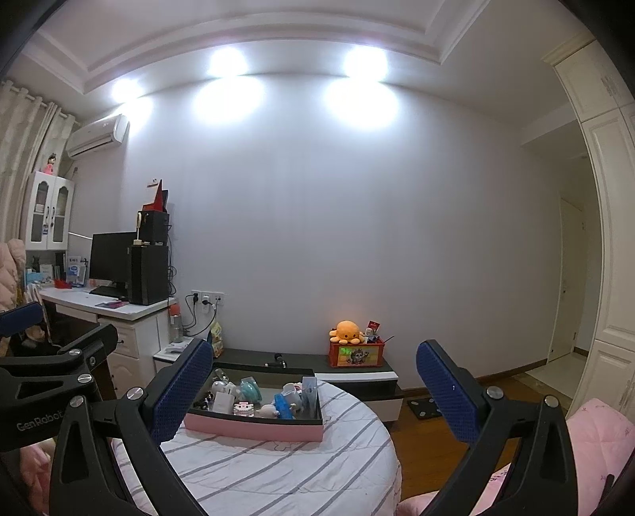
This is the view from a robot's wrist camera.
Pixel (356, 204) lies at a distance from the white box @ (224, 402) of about 1.4 m.
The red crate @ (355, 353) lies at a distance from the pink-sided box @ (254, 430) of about 1.1 m.
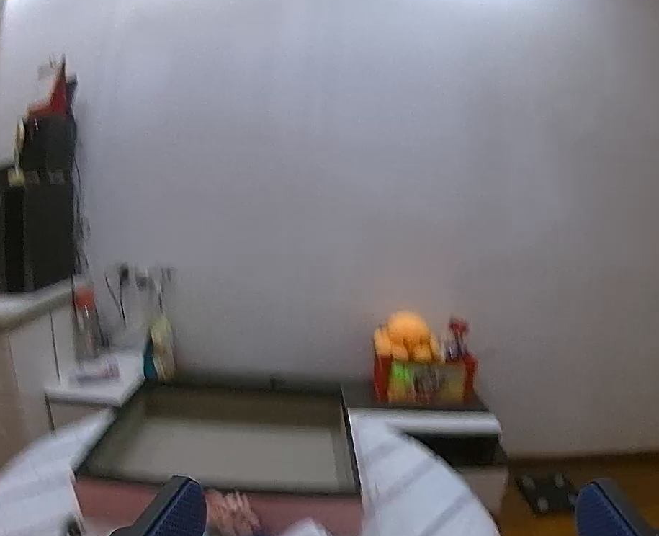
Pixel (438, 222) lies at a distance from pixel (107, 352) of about 1.3 m.
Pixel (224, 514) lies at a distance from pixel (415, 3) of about 1.6 m.
